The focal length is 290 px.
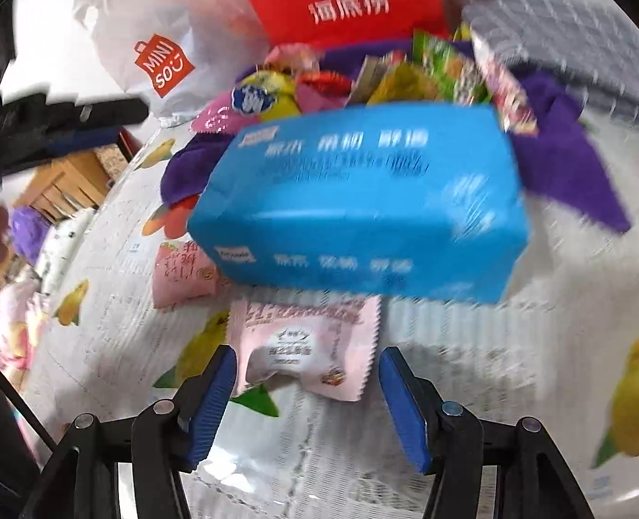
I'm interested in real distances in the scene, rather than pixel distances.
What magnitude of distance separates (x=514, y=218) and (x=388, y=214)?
4.6 cm

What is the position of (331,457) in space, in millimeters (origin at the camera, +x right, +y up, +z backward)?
(6, -87, -105)

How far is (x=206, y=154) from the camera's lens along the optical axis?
0.221 m

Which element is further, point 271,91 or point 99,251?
point 99,251

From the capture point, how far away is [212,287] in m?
0.168

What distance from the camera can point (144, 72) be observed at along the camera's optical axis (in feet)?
1.045

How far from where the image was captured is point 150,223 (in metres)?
0.259

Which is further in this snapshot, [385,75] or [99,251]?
[99,251]

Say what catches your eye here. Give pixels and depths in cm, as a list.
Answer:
- blue box [363,193]: 10.5 cm

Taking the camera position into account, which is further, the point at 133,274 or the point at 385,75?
the point at 133,274

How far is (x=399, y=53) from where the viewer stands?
0.201 m

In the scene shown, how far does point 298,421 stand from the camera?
119 millimetres

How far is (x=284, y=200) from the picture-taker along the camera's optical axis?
11.7cm

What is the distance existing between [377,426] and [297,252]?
0.086 metres

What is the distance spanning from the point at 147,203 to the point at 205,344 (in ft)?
0.712

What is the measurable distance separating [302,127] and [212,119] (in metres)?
0.110

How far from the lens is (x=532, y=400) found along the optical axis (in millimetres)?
90

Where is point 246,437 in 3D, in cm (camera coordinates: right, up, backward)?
(-3.6, -8.9, -12.0)
